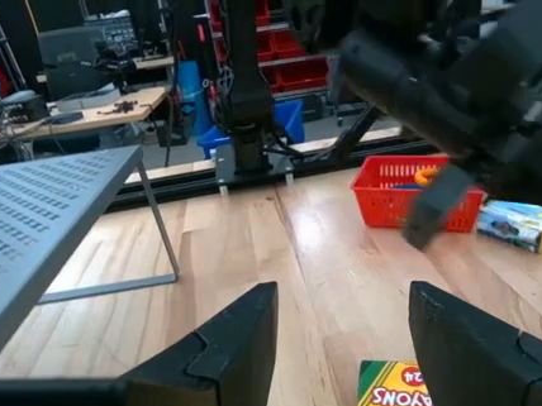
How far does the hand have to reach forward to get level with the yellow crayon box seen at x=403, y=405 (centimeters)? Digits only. 10.9
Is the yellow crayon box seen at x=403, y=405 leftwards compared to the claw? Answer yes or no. no
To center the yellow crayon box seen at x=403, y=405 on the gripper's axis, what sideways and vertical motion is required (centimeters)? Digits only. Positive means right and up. 5.0, -13.7
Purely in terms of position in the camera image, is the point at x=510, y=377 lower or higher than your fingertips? lower
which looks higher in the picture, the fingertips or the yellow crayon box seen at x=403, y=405 the fingertips
